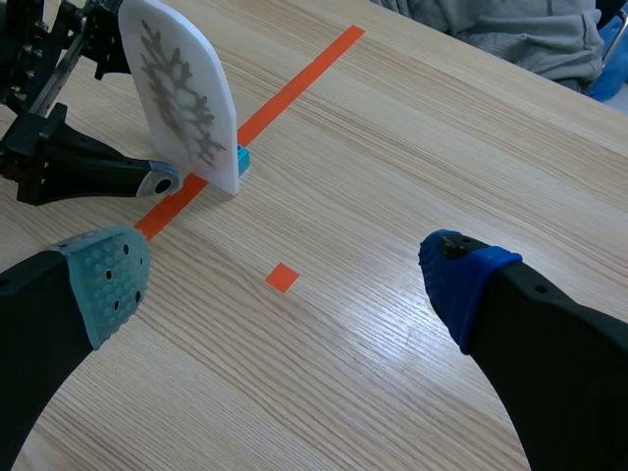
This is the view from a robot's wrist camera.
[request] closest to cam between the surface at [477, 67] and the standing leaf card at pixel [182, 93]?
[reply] the standing leaf card at pixel [182, 93]
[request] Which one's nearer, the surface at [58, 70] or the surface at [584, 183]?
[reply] the surface at [58, 70]
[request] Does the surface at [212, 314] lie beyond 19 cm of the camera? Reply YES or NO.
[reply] YES
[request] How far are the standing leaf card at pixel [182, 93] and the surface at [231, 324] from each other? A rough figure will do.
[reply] 17 cm
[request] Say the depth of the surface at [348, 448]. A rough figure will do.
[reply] 26 cm
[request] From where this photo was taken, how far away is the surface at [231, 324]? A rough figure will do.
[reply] 29 cm
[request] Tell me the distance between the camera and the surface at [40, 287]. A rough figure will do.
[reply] 8 cm
